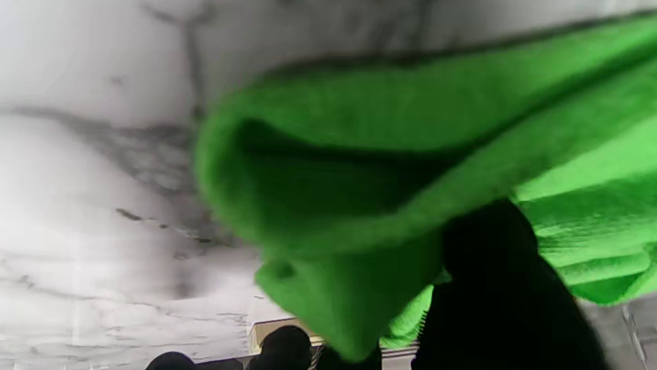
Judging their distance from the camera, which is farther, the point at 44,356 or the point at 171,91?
the point at 44,356

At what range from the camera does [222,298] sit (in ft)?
0.579

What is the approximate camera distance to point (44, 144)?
2.46 inches

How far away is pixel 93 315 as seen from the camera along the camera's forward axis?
16.6 cm

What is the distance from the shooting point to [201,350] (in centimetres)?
34.0

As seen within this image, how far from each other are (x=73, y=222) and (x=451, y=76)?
0.086m

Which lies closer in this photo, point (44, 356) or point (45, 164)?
point (45, 164)

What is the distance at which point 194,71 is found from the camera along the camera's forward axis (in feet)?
0.181

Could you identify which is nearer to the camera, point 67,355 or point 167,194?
point 167,194

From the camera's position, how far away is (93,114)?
0.059m

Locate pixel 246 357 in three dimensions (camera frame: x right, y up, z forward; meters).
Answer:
(-0.113, -0.237, 0.498)

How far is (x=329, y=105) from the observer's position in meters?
0.056

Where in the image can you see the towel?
[442,189]

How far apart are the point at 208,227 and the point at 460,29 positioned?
77 millimetres

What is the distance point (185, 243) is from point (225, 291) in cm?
6.6

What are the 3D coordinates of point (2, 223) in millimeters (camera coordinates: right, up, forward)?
(-72, -8, 81)

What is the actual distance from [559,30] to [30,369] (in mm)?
392

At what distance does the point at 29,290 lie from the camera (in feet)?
0.405
